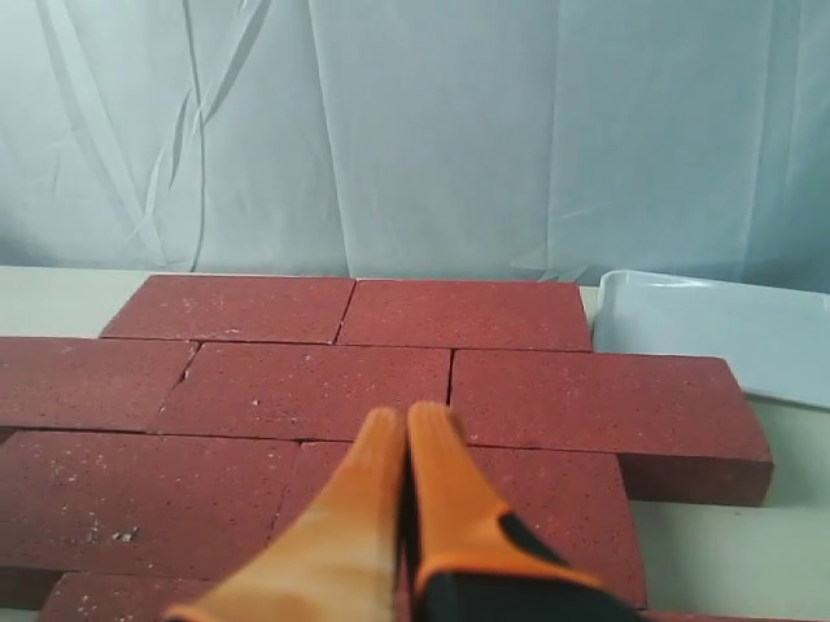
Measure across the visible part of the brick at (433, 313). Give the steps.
Physical size: about 23.4 cm
Edges: (348, 311), (584, 317)
Apparent size = sqrt((584 - 348)^2 + (317 - 311)^2) = 236 px
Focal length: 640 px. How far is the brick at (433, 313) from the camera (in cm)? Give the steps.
Depth = focal length * physical size / apparent size = 640 * 23.4 / 236 = 63.5 cm
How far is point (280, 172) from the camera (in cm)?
76.7
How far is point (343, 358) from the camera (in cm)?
58.3
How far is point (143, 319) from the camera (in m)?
0.657
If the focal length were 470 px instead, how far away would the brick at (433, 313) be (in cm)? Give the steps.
Depth = focal length * physical size / apparent size = 470 * 23.4 / 236 = 46.6 cm
